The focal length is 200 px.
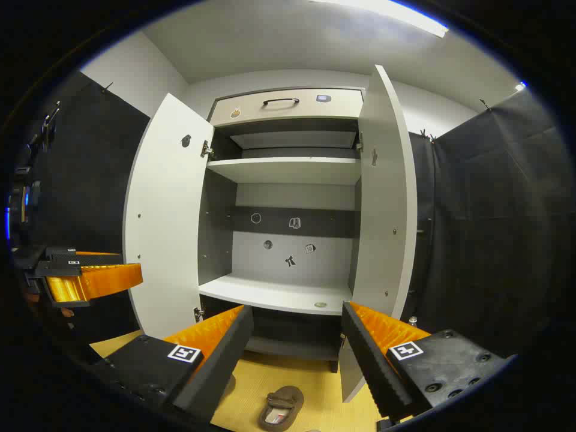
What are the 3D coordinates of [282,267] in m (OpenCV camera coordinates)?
(-0.021, 0.234, 0.740)

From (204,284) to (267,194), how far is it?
47.1 cm

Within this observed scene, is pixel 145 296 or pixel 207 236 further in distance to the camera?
pixel 207 236

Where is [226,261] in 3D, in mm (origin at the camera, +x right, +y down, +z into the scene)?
(-250, 209, 729)

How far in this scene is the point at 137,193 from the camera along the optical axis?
0.32 m

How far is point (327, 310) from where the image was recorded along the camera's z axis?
1.407 feet

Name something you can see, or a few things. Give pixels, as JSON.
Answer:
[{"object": "floor", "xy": [322, 390]}]

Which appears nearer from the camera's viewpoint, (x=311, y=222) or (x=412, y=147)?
(x=311, y=222)

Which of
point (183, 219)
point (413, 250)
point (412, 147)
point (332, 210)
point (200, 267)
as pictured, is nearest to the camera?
point (413, 250)

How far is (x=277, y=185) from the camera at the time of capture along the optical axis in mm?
792

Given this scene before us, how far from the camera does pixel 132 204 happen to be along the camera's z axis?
30.6 cm

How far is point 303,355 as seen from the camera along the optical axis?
1.382 feet

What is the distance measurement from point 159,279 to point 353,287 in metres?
0.56

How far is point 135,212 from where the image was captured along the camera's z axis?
31.5cm

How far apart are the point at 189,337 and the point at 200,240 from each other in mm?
525

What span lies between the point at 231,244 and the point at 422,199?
3.664ft

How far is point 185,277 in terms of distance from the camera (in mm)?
463

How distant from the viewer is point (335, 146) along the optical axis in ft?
2.42
